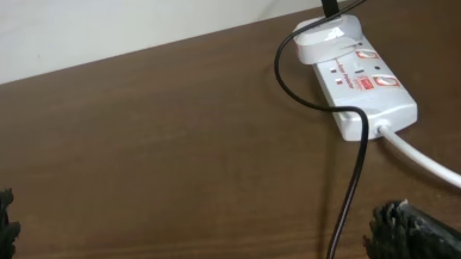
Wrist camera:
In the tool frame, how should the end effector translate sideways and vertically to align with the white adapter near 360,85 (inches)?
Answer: right by 6.0, down by 3.5
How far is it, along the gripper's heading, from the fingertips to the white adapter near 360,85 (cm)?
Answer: 25.5
